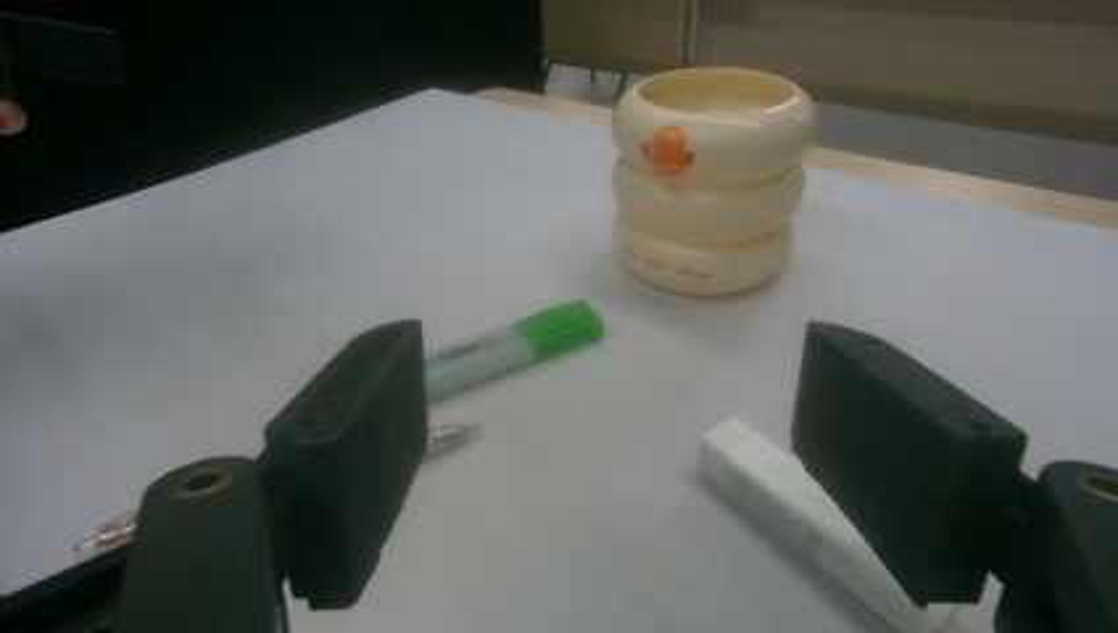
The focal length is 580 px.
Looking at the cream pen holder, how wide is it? 9.7 cm.
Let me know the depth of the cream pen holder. 26.1 cm.
